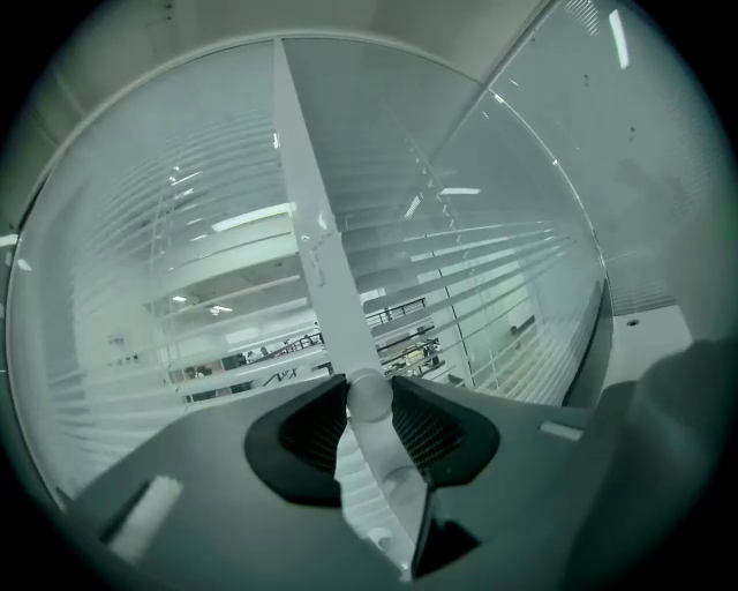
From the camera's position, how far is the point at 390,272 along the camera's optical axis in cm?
16.2

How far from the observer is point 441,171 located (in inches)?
8.55

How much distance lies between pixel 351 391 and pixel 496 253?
0.26 m

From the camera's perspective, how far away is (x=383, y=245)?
0.17 metres

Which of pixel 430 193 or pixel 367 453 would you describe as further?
pixel 430 193

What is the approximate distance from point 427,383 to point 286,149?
0.23 meters

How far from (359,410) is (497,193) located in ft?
1.26

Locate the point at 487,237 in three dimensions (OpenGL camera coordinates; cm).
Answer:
(16.8, 8.1, -21.4)

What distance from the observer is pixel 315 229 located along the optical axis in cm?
12.8

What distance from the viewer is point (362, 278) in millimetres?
154

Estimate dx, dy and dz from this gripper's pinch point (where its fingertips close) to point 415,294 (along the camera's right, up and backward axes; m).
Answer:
(0.037, 0.052, -0.055)

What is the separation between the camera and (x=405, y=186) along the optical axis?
0.628 ft

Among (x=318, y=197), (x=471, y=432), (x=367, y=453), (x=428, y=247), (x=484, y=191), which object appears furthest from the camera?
(x=484, y=191)

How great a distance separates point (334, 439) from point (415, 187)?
0.838 ft

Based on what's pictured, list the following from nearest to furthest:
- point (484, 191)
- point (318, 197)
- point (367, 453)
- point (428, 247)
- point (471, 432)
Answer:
point (471, 432) → point (367, 453) → point (318, 197) → point (428, 247) → point (484, 191)

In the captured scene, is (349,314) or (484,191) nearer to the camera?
(349,314)

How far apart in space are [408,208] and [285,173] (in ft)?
0.44

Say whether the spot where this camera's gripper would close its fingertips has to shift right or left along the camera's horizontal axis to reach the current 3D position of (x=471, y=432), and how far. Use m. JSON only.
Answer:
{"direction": "right", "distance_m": 0.024}

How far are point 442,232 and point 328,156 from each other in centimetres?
16.4

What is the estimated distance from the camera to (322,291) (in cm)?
12.2

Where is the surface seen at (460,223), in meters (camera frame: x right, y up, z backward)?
(0.120, 0.092, -0.204)

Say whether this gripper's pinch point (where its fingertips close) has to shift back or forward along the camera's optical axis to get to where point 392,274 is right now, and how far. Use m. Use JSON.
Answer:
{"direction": "forward", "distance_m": 0.052}

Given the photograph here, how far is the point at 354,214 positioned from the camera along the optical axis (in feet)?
0.54

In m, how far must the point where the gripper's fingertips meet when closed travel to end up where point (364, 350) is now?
0.02

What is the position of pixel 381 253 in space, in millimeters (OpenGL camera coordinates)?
(12, 39, -164)

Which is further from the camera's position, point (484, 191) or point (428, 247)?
point (484, 191)

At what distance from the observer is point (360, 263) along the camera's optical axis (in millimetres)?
156
